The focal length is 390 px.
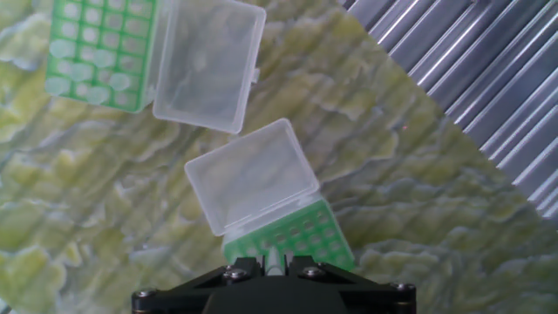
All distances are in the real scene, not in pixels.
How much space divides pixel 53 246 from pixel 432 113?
55.1 centimetres

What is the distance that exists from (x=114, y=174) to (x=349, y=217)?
0.33 metres

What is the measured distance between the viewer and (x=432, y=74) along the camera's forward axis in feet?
1.78

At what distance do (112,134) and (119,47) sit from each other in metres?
0.18

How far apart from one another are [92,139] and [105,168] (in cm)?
4.1

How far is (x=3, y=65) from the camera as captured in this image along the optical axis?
0.48 m

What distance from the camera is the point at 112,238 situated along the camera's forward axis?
0.54 meters

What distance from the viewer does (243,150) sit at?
53.4 centimetres

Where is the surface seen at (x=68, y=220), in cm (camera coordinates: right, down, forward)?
(-28.6, 9.0, 53.1)

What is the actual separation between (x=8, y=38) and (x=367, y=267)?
566 millimetres

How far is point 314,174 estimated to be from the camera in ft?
1.80

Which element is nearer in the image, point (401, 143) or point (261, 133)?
point (261, 133)

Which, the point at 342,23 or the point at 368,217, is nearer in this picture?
the point at 342,23

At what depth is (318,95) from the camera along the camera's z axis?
1.733 ft

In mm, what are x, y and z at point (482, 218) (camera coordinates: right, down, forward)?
(303, 98, 598)

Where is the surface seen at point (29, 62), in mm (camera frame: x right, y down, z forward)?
(-307, -110, 480)

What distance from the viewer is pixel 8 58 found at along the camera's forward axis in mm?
477

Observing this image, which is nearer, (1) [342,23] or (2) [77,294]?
(1) [342,23]

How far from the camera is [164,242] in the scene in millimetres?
553

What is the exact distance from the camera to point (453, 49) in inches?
21.20

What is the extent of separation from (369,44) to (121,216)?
0.40 meters
